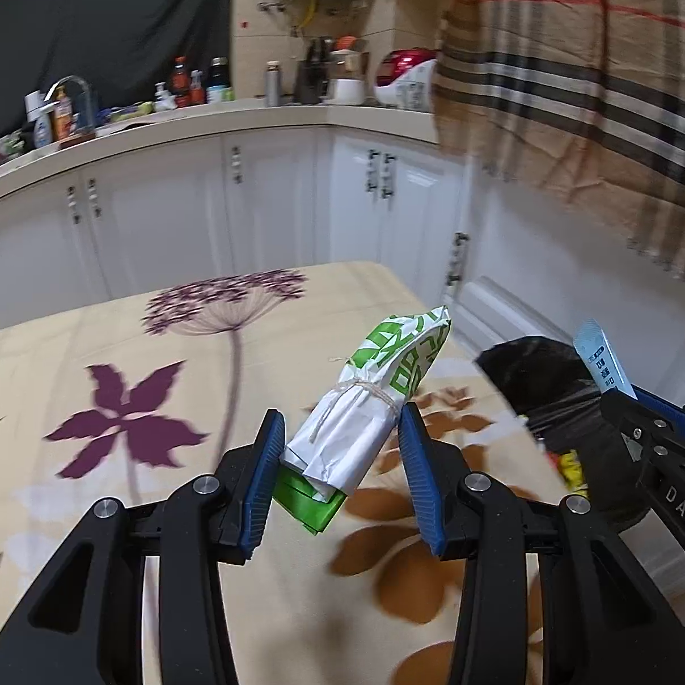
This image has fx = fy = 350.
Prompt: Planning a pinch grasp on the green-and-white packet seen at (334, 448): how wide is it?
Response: 0.9 in

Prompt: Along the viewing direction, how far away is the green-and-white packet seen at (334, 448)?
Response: 4.0 in

